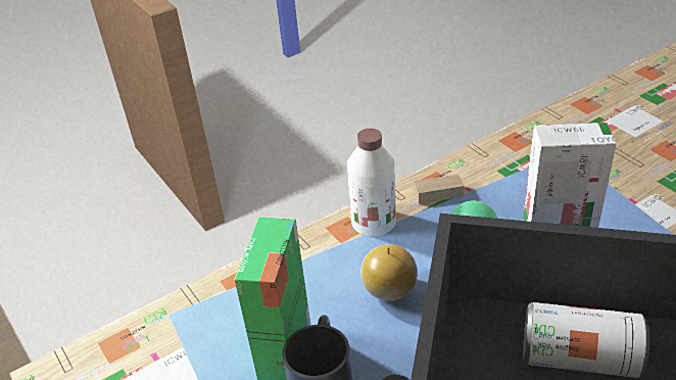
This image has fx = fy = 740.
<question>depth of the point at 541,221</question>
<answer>88.2 centimetres.</answer>
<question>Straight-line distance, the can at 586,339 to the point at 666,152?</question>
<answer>44.8 centimetres.</answer>
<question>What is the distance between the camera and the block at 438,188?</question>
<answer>101.1 centimetres.</answer>
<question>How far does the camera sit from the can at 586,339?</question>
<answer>74.5 centimetres.</answer>
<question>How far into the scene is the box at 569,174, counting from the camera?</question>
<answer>83.6 centimetres.</answer>
